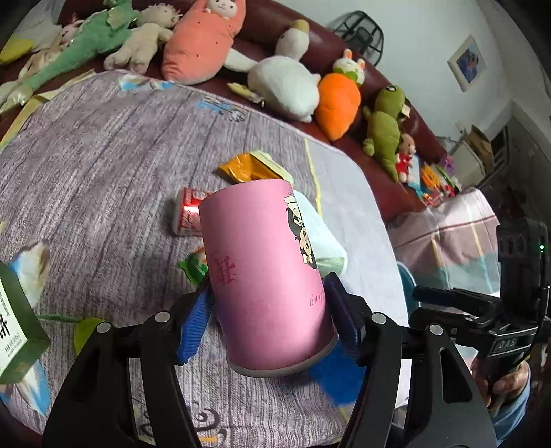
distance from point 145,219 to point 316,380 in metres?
0.31
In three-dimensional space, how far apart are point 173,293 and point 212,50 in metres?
0.79
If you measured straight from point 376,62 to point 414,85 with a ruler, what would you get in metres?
0.46
